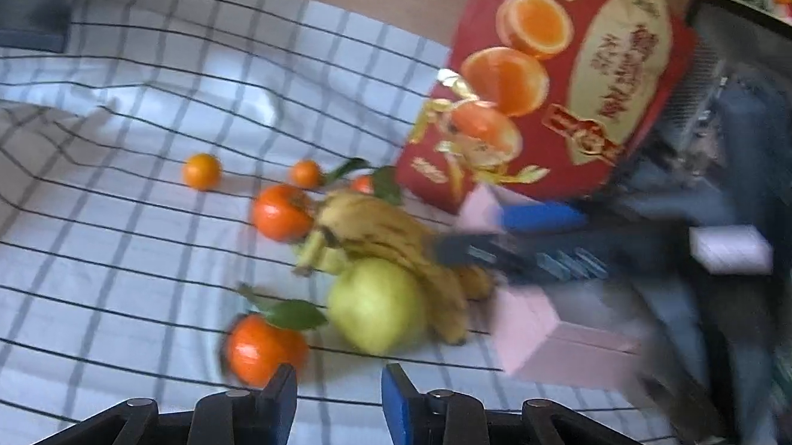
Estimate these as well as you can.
### Which is shorter in length in real life, the small orange fruit at (200, 171) or the green apple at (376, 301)?
the small orange fruit

### To be centred horizontally in the shot, must the small orange fruit at (200, 171) move to the right or to the left?
right

### Given that the green apple won't move, must the small orange fruit at (200, 171) go left or right to reach it?
right

